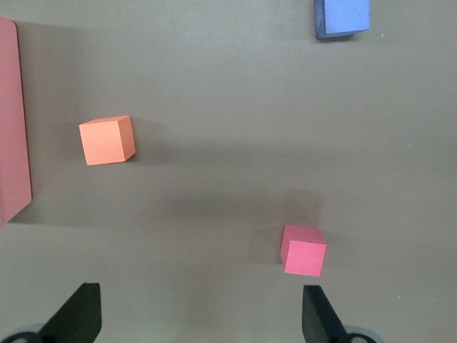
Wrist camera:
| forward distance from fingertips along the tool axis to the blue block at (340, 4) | 30.7 centimeters |
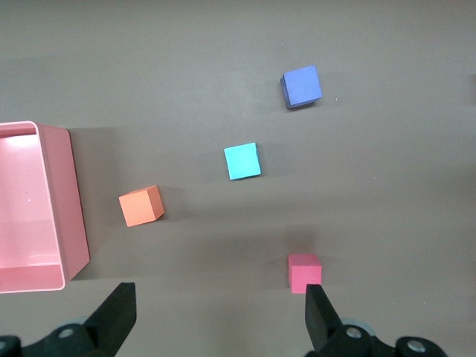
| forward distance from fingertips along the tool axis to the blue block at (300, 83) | 36.9 centimeters |
